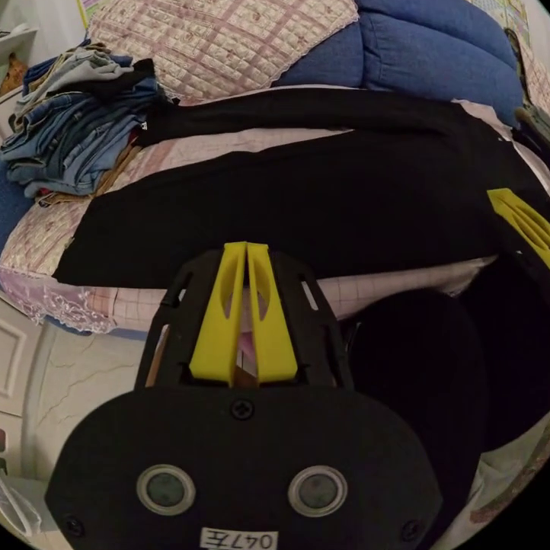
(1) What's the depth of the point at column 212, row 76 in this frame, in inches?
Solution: 23.7 in
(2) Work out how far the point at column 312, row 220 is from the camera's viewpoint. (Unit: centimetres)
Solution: 31.6 cm
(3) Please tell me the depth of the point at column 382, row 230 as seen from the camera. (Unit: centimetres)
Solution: 30.3 cm
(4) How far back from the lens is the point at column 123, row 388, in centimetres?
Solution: 87.9 cm
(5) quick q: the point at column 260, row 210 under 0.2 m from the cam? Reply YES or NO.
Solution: NO
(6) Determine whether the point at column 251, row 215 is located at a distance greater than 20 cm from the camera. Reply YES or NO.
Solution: YES
